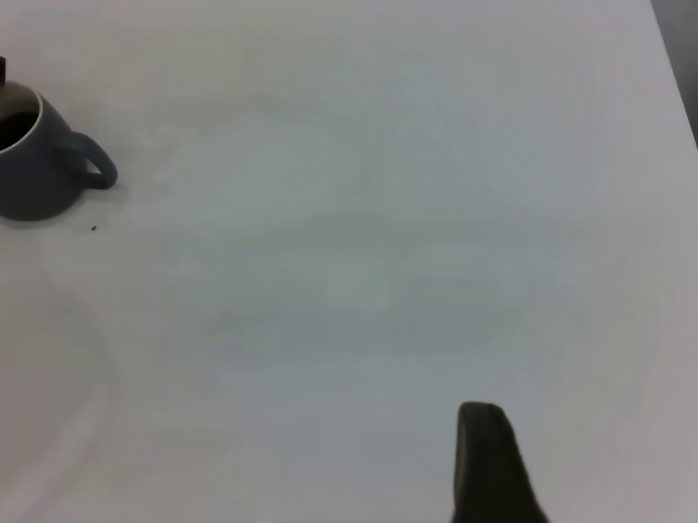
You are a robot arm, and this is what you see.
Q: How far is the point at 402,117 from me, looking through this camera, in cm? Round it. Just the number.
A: 63
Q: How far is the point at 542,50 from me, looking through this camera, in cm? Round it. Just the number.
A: 67
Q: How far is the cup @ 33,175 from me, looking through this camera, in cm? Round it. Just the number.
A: 53
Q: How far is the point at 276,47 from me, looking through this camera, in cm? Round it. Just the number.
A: 68
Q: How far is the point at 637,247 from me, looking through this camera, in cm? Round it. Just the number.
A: 55
